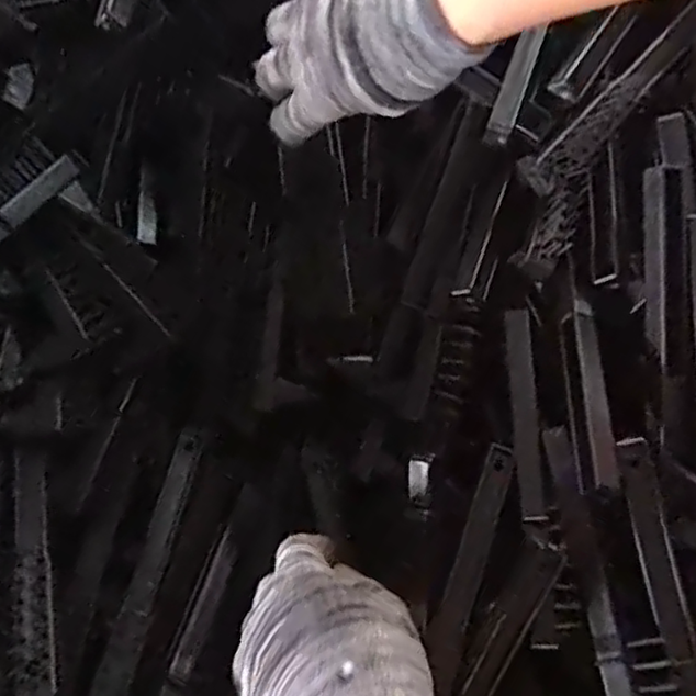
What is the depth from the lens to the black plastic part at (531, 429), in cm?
40.0
